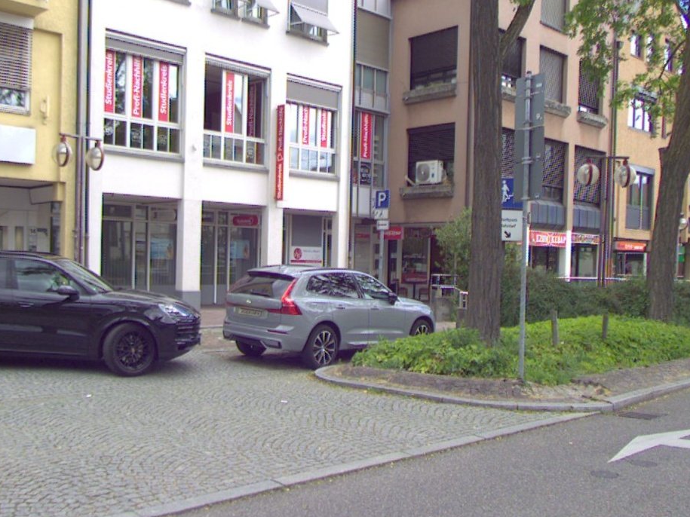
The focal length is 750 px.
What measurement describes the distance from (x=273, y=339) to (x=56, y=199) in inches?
348

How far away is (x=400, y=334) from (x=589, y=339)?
2.97 metres

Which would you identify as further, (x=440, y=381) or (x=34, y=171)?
(x=34, y=171)

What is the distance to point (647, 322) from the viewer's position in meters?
14.0

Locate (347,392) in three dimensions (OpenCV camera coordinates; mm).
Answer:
(16, 1659, 9681)

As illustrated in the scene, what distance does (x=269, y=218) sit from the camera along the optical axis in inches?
895

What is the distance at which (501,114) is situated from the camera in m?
11.3

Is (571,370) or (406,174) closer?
(571,370)

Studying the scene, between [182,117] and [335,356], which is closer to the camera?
[335,356]

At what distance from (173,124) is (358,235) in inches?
434

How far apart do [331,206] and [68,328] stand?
590 inches

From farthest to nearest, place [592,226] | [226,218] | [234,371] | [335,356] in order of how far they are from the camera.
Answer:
[592,226]
[226,218]
[335,356]
[234,371]

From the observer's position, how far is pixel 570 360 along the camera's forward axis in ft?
33.8

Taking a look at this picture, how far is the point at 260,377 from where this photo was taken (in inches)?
425

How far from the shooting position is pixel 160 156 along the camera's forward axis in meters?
19.8

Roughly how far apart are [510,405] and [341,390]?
7.06 feet

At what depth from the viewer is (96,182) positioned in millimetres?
18378

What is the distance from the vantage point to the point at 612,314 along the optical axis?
15.3 m

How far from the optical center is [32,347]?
10.4 metres

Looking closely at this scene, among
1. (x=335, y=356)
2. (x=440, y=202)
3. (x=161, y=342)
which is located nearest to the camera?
(x=161, y=342)

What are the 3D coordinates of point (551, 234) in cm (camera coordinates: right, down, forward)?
(788, -90, 2999)

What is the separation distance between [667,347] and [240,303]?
707 centimetres

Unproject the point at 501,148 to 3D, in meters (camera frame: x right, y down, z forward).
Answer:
(2.26, -1.56, 11.32)
